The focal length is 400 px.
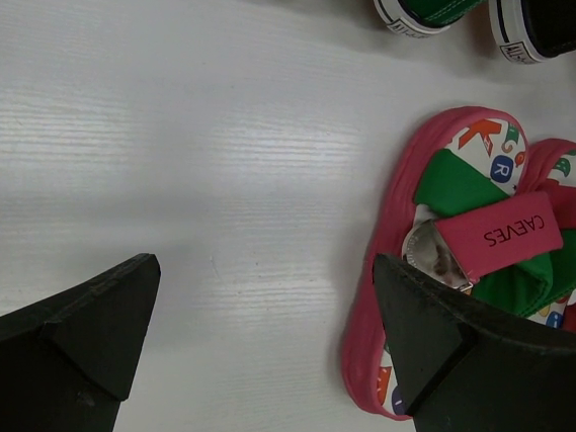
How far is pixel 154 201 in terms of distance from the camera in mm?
248

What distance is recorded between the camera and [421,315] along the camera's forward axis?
0.339 ft

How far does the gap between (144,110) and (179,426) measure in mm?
212

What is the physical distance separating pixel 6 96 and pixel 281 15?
17.5 cm

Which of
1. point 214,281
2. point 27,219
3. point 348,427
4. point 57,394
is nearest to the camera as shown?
point 57,394

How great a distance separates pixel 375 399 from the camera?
283mm

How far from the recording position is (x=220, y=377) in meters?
0.28

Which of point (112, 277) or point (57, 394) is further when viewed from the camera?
point (112, 277)

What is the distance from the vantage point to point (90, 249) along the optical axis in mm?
237

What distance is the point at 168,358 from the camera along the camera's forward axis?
261 mm

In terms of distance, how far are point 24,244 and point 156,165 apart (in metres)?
0.09

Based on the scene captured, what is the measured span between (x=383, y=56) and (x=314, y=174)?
10.6 centimetres

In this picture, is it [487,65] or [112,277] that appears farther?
[487,65]

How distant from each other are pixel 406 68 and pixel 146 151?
0.673ft

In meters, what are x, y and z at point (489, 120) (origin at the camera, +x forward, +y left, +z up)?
(0.303, -0.153, 0.072)

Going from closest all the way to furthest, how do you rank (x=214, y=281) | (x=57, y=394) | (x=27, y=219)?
(x=57, y=394) → (x=27, y=219) → (x=214, y=281)

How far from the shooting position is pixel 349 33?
28.8cm

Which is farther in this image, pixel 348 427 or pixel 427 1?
pixel 348 427

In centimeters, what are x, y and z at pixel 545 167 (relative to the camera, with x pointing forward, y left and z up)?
(33.8, -21.9, 4.1)

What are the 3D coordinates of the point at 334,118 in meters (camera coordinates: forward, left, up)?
(0.290, -0.034, 0.071)

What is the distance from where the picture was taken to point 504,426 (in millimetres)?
69

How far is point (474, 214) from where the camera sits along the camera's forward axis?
0.872 ft

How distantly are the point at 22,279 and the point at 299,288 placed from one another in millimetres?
176
